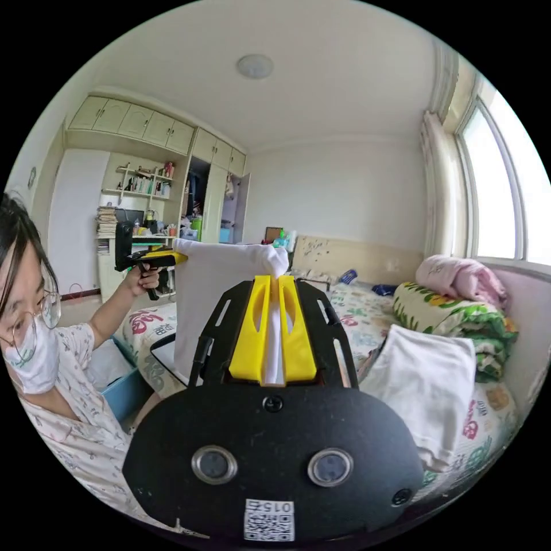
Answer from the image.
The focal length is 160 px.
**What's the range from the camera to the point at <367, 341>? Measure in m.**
0.79 metres

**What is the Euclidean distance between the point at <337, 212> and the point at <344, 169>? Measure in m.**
0.82 metres

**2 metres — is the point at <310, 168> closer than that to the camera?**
no

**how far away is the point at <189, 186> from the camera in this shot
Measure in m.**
2.52 metres

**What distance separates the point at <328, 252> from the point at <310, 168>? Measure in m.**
1.67 metres

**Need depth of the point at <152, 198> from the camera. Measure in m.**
2.30 metres

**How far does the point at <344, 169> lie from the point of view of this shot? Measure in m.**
2.36 metres

